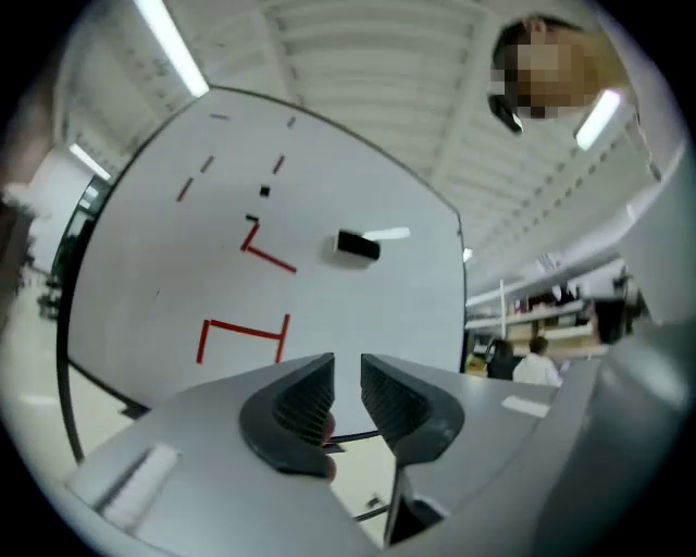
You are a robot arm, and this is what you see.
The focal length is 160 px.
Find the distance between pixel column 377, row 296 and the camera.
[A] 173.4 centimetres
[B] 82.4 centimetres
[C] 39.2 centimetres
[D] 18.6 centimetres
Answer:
[C] 39.2 centimetres
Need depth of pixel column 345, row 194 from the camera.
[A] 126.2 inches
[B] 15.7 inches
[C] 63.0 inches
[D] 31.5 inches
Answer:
[B] 15.7 inches
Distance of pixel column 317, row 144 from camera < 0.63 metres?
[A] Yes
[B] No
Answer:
[A] Yes
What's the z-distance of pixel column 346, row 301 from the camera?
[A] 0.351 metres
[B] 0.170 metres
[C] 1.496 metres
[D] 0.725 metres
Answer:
[A] 0.351 metres
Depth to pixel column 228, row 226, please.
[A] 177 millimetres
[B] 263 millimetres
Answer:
[B] 263 millimetres
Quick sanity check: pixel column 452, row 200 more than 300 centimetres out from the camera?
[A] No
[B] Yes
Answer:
[A] No
